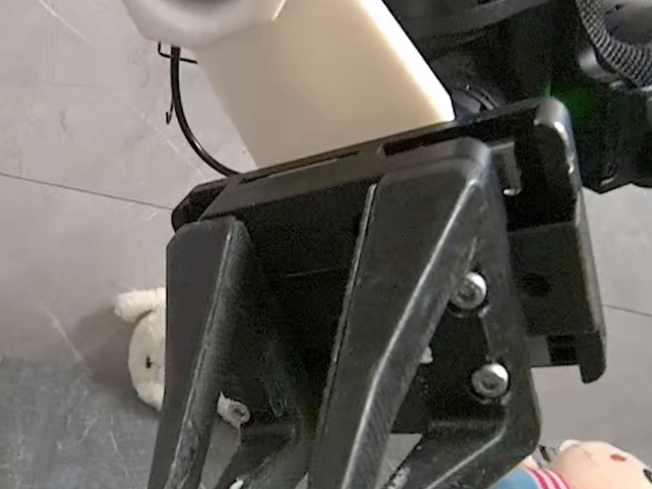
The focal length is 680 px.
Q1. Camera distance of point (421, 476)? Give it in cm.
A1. 14 centimeters

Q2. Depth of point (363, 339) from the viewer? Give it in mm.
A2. 125 millimeters

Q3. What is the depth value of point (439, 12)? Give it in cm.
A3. 21 centimeters

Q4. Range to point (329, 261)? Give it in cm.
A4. 17 centimeters

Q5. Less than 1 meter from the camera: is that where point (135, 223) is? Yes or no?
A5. yes

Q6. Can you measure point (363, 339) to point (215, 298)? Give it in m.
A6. 0.04 meters

